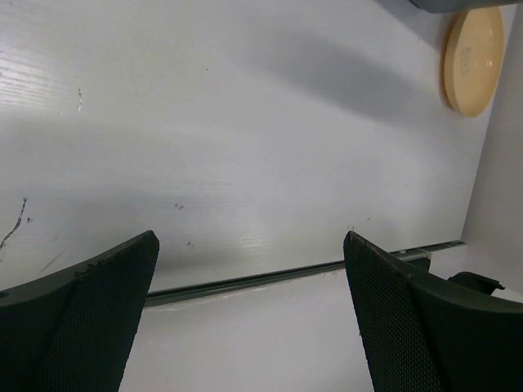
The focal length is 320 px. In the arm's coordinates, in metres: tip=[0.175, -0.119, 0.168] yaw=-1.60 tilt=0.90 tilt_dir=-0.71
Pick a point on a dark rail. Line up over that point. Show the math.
Dark rail: at (270, 276)
Spot straight below the gripper: (139, 184)
Error right in the image ≈ 0.148 m
Error up in the image ≈ -0.130 m
Image right, in the arm's axes = (cos(yaw), sin(yaw)) = (cos(-1.60), sin(-1.60)) = (-0.029, -1.000)
Image up, in the arm's axes = (-sin(yaw), cos(yaw)) = (1.000, -0.029)
Move = error right × image right + error up × image up = 0.148 × (-0.029, -1.000) + (-0.130) × (1.000, -0.029) = (-0.134, -0.144) m
Target = tip + move = (0.175, -0.119) + (-0.134, -0.144) = (0.041, -0.263) m
Distance to move = √((-0.134)² + (-0.144)²) = 0.197 m
Lined up to begin with (within 0.02 m)? 0.197 ≥ 0.02, so no
